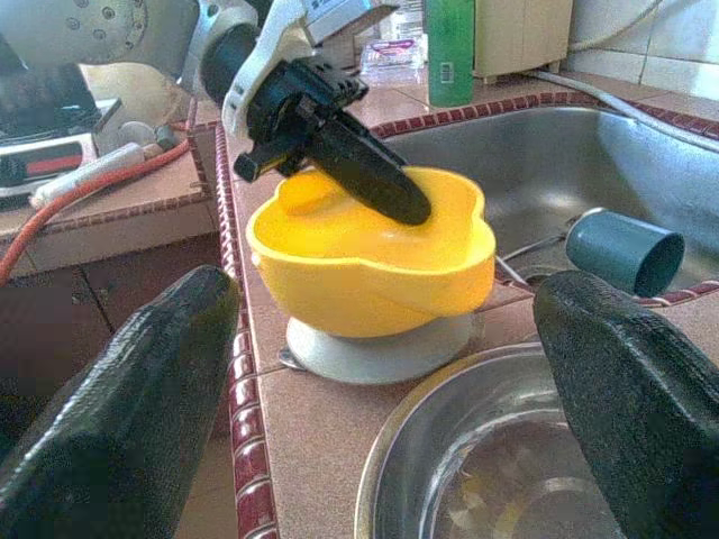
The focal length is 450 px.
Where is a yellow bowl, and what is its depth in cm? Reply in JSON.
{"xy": [353, 272], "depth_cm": 16.8}
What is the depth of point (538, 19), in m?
0.626
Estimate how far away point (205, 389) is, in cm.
7.9
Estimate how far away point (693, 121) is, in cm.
47.3
